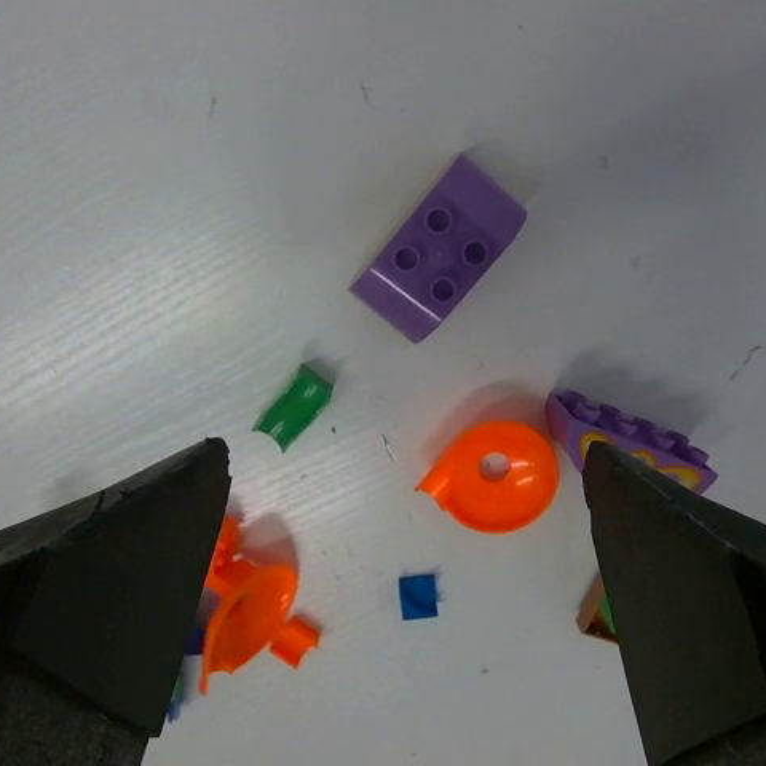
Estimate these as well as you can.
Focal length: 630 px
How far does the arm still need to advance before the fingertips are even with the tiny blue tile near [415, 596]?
2.0 cm
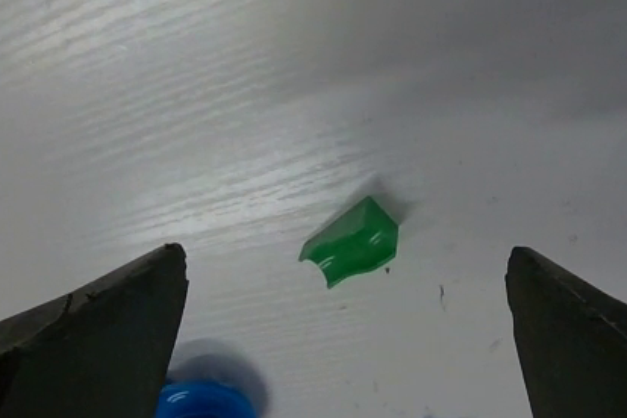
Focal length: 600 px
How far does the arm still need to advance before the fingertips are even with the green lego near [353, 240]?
3.0 cm
